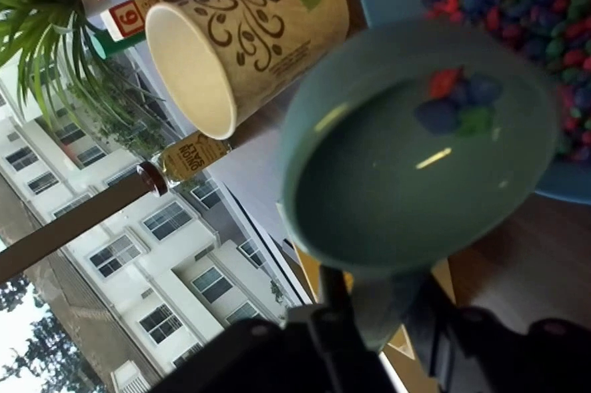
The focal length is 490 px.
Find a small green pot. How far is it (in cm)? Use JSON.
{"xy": [398, 192], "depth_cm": 12.8}
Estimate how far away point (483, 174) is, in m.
0.120
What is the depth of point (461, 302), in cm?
41.9
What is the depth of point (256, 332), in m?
0.117
